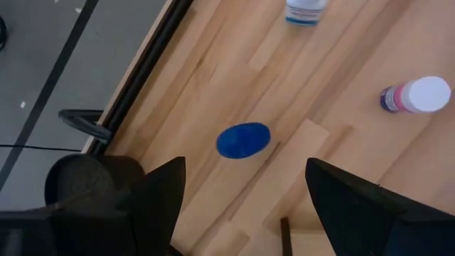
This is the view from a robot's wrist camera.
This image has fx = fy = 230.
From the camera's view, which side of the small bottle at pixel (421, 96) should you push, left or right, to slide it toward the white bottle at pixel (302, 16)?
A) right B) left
A) right
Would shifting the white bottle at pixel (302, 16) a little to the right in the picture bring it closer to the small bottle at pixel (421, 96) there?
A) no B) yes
B) yes
